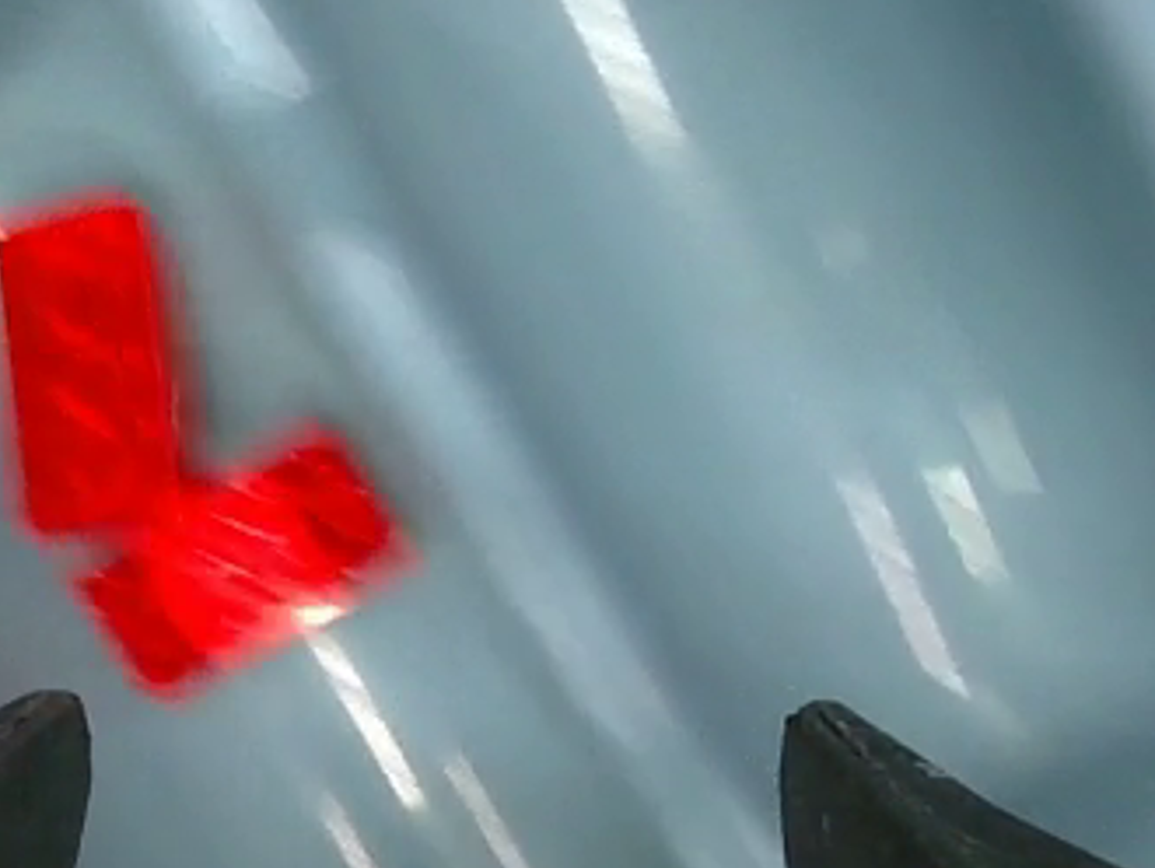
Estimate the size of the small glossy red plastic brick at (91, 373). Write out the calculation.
True size ≈ 6.2 cm
Opposite edges: (76, 205), (106, 530)
Size in the image = sqrt((106 - 76)^2 + (530 - 205)^2) = 326 px
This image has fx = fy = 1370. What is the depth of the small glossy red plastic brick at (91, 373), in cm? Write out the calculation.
Depth = focal length * true size / size in the image = 1370 * 6.2 / 326 = 26.1 cm
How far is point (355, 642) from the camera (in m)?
0.288
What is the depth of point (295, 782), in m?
0.293
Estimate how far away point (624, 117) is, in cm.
26.7
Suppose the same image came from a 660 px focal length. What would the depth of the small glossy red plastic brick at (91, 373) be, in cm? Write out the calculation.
Depth = focal length * true size / size in the image = 660 * 6.2 / 326 = 12.6 cm
